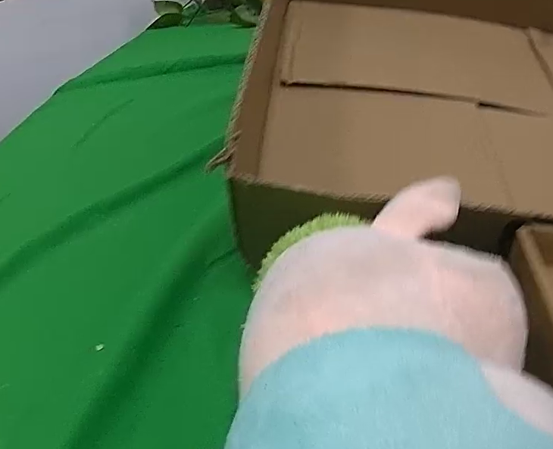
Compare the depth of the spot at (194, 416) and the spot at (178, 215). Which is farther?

The spot at (178, 215)

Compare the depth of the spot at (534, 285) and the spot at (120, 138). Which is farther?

The spot at (120, 138)

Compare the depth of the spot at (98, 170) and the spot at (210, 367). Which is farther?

The spot at (98, 170)

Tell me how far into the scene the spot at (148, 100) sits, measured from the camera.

49.7 centimetres

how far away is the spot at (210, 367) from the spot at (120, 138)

28.1 centimetres

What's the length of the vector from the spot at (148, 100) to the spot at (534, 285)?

44.0 centimetres

